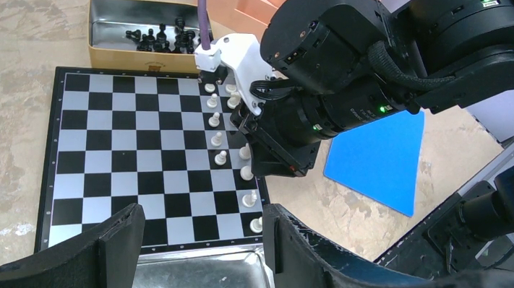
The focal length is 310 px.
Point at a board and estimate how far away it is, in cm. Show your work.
Position in the image: (130, 154)
Endpoints: (45, 158), (239, 169)
Apparent span = √((239 − 45)² + (169 − 158)²) = 194 px
Real span ≈ 24.7 cm
Depth = focal length × real span / apparent span = 310 × 24.7 / 194 = 39.5 cm
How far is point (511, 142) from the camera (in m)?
0.644
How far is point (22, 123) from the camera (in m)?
0.407
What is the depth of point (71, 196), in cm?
36.3
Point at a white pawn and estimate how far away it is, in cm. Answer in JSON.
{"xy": [213, 120], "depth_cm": 45.3}
